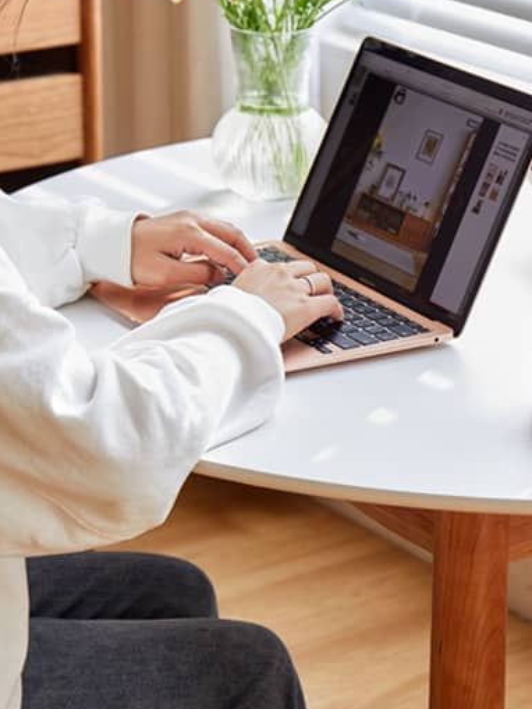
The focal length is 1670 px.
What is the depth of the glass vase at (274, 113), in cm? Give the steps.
Opposite edges: (269, 33), (267, 200)
Actual size ≈ 18.1 cm
Size in pixels = √((269 - 267)² + (200 - 33)²) = 167 px
Distance from the camera = focal length × actual size / size in pixels = 1670 × 18.1 / 167 = 181.0 cm
